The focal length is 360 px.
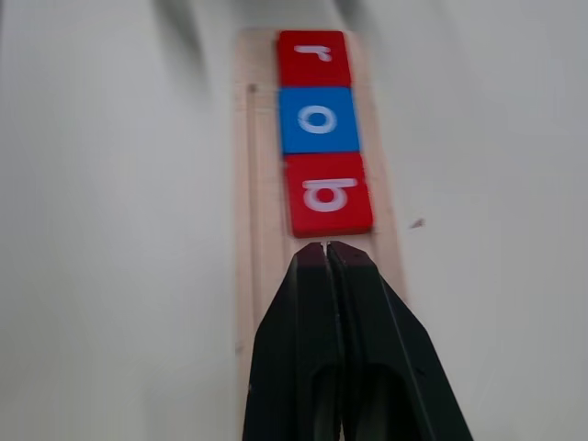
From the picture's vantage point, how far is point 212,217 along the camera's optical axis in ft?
0.460

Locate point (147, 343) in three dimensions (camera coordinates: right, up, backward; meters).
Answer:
(-0.049, -0.043, -0.125)

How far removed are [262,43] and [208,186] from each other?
0.216ft

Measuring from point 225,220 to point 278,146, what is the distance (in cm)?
3.4

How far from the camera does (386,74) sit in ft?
0.548

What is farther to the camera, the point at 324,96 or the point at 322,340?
the point at 324,96

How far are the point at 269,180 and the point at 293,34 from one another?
0.064 metres

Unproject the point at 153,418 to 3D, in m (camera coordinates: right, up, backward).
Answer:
(-0.045, -0.065, -0.118)

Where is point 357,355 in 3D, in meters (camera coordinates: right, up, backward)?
(0.011, -0.023, -0.061)

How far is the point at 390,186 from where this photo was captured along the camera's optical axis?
0.149 meters

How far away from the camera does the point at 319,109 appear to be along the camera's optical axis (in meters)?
0.134

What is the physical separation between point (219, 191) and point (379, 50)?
0.337 feet

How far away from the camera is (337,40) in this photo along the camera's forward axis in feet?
0.484

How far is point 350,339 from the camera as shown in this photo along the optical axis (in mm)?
64

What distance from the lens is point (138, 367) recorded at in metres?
0.122

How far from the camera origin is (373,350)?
0.061 metres

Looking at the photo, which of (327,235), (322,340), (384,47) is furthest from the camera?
(384,47)

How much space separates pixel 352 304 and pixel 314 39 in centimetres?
11.9

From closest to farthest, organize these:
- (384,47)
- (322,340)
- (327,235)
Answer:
1. (322,340)
2. (327,235)
3. (384,47)

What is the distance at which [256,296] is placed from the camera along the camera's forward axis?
0.122m

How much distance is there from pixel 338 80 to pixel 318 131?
2.6 centimetres

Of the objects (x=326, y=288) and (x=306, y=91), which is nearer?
(x=326, y=288)
